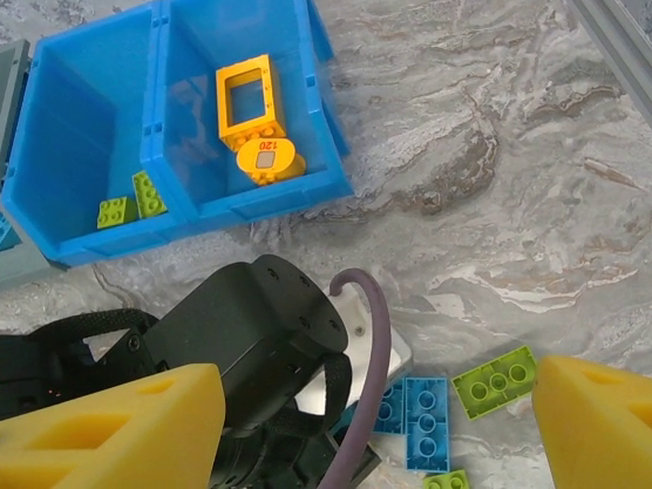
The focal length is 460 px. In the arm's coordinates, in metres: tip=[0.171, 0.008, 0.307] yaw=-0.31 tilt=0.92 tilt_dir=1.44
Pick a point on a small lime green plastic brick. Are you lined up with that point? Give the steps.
Small lime green plastic brick: pixel (502, 380)
Going straight down, the gripper lands at: (465, 416)
Gap right in the image ≈ 0.029 m
Gap up in the image ≈ 0.024 m
Image right, in the arm's axes = (cos(yaw), sin(yaw)) = (cos(-0.31), sin(-0.31)) = (0.952, -0.305)
Image up, in the arm's axes = (-sin(yaw), cos(yaw)) = (0.305, 0.952)
Move = gap right · image right + gap up · image up = 0.029 · (0.952, -0.305) + 0.024 · (0.305, 0.952) = (0.035, 0.014) m
Goal = tip + move = (0.171, 0.008) + (0.035, 0.014) = (0.206, 0.022) m
Length of the move = √(0.035² + 0.014²) = 0.038 m
Lined up (within 0.02 m)? 0.038 ≥ 0.02, so no
